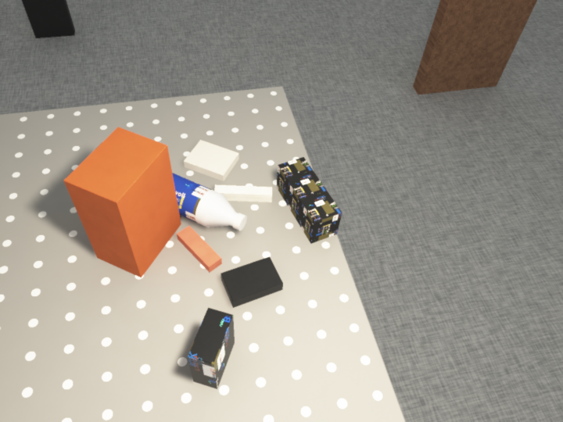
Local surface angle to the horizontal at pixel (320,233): 90 deg
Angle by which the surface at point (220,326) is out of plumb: 90 deg
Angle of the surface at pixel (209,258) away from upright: 90 deg
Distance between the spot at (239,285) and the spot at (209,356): 17 cm
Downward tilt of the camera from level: 51 deg
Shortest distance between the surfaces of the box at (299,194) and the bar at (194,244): 17 cm
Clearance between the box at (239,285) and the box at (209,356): 6 cm
